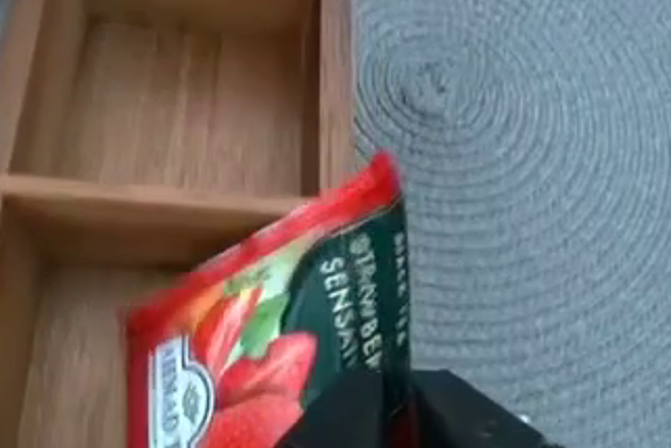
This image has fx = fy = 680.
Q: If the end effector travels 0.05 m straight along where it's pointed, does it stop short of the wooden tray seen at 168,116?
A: yes
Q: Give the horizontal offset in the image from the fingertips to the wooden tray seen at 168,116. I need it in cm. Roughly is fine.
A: 6 cm to the left
